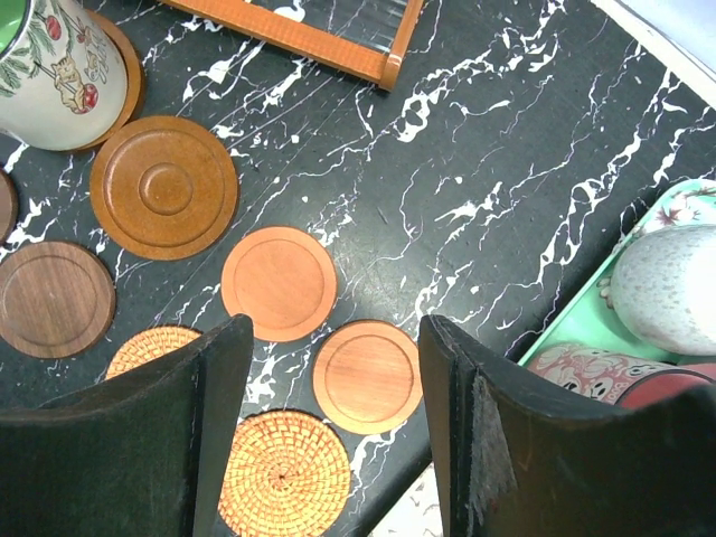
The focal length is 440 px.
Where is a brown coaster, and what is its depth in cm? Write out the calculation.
Pixel: (56, 288)
Edge pixels: (57, 242), (57, 357)
Size in the image = 357 - 242 = 115 px
True size ≈ 8.7 cm
Distance = focal length * true size / size in the image = 440 * 8.7 / 115 = 33.3 cm
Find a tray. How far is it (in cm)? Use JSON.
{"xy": [587, 323], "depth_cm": 36.3}
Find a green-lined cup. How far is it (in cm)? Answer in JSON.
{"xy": [63, 73], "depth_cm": 25.6}
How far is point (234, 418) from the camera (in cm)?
12.5
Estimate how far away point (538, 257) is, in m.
0.364
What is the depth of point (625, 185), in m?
0.371
